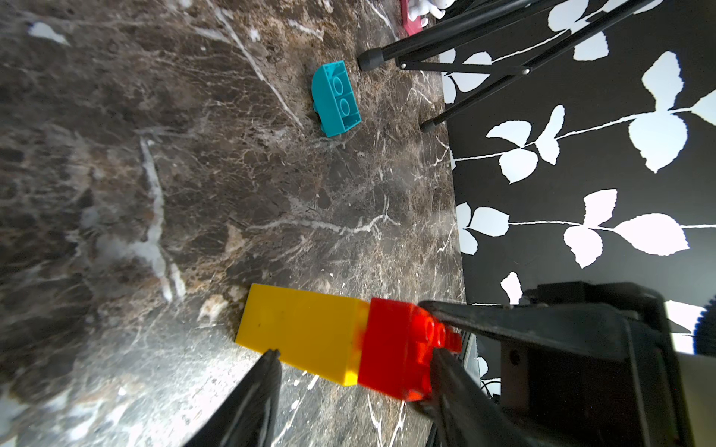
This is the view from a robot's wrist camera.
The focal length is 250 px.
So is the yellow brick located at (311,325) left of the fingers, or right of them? left
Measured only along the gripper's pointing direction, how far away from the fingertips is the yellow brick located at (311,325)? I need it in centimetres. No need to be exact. roughly 2cm
